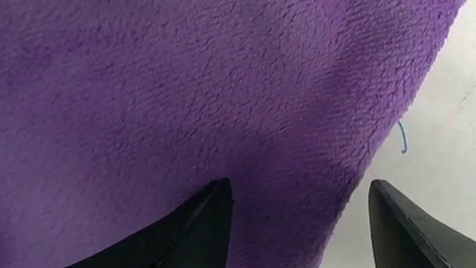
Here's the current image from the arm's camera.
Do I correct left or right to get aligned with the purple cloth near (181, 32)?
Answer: Going by the photo, left.
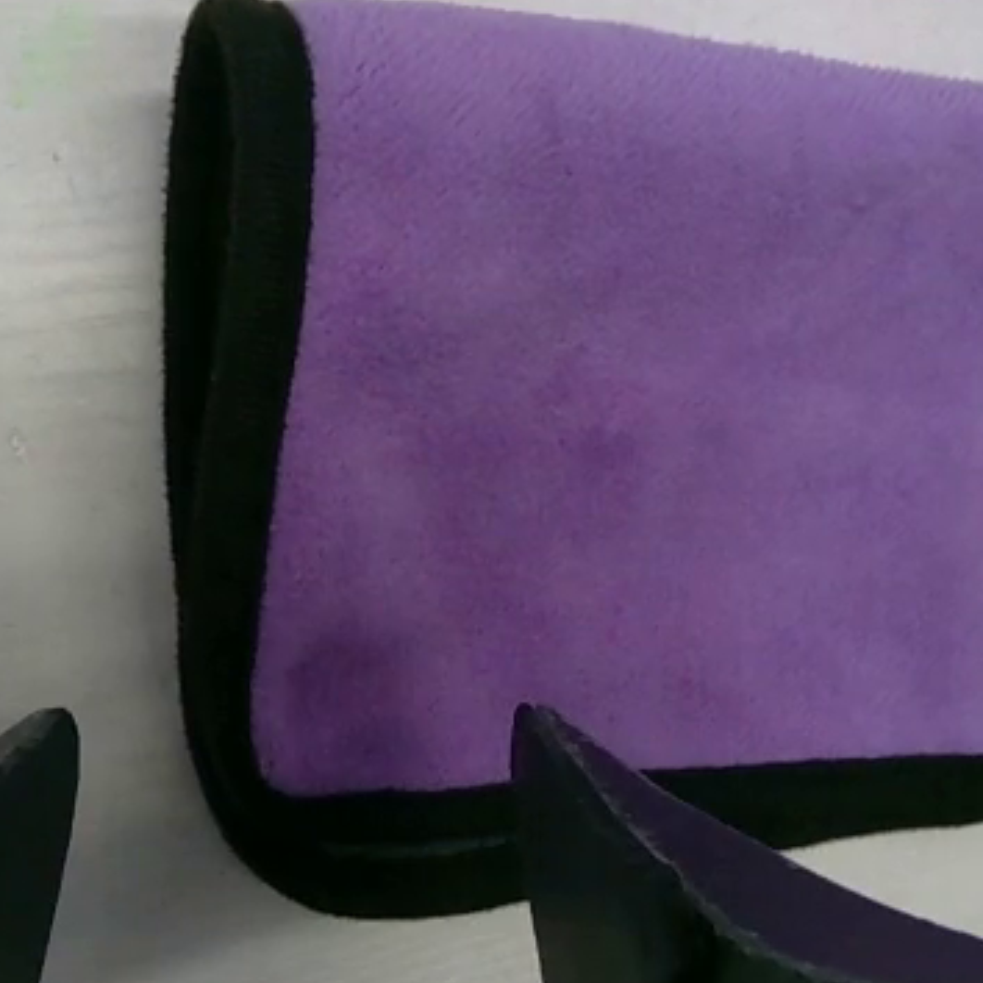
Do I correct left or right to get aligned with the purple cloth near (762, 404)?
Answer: Going by the photo, right.
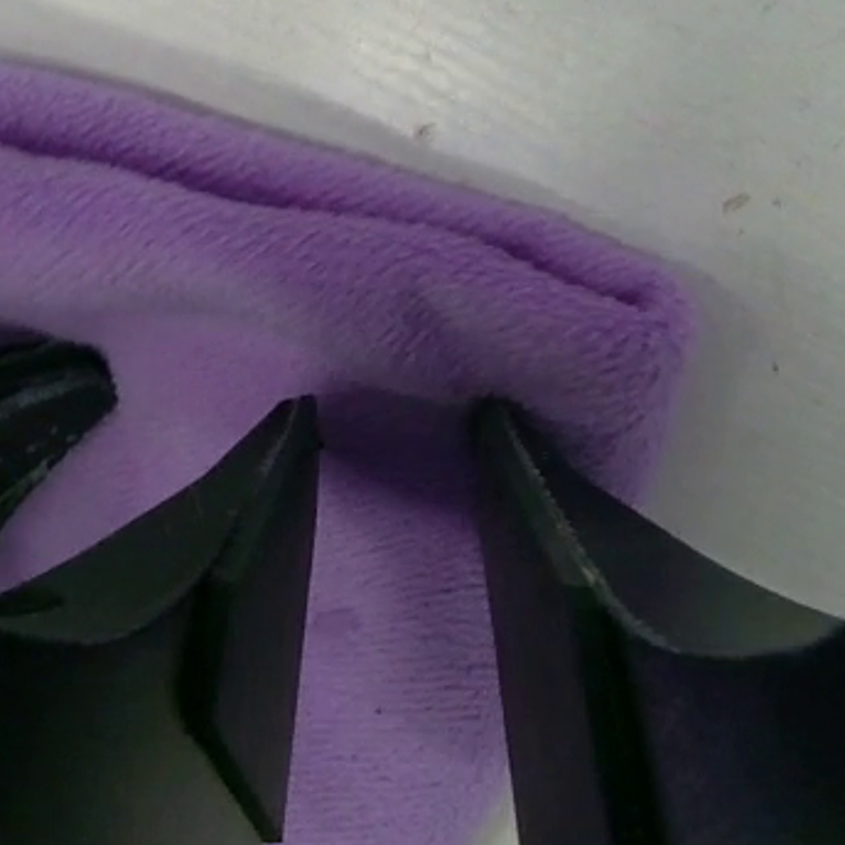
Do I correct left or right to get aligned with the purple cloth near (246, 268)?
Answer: Going by the photo, left.
